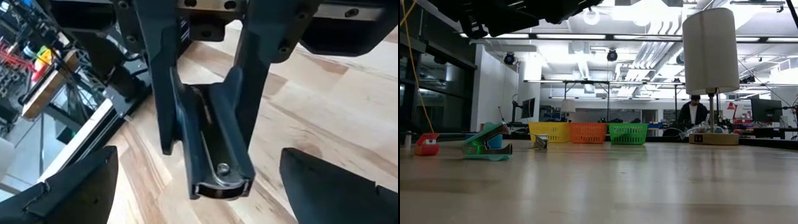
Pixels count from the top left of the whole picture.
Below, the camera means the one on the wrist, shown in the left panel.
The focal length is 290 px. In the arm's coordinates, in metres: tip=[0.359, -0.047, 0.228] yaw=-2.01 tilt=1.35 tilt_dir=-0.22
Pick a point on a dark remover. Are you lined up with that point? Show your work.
Dark remover: pixel (215, 154)
Where the gripper would land, going straight down: (203, 165)
Error right in the image ≈ 0.010 m
Error up in the image ≈ -0.005 m (measured parallel to the ground, though from here the point appears above the landing spot)
Image right, in the arm's axes = (cos(yaw), sin(yaw)) = (cos(-2.01), sin(-2.01)) = (-0.425, -0.905)
Image up, in the arm's axes = (-sin(yaw), cos(yaw)) = (0.905, -0.425)
Move = error right × image right + error up × image up = 0.010 × (-0.425, -0.905) + (-0.005) × (0.905, -0.425) = (-0.009, -0.007) m
Goal = tip + move = (0.359, -0.047) + (-0.009, -0.007) = (0.350, -0.054) m
Length of the move = √((-0.009)² + (-0.007)²) = 0.011 m
Lined up (within 0.02 m)? 0.011 < 0.02, so yes
